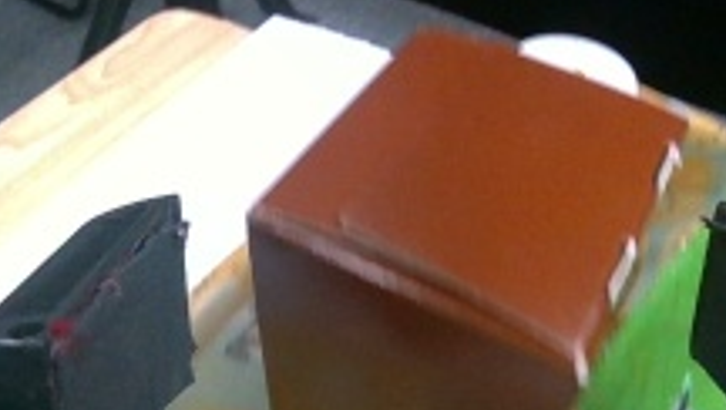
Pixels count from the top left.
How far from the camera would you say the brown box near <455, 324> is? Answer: 8.9 centimeters
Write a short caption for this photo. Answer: Brown box above a wooden table
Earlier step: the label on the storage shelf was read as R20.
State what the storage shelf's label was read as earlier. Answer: The storage shelf's label was read as R20.
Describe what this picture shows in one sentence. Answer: A reddish-brown box with a green side is seen close up between dark gripper fingers, with a light wooden tabletop and a flat white item behind it.
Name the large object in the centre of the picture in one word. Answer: Box
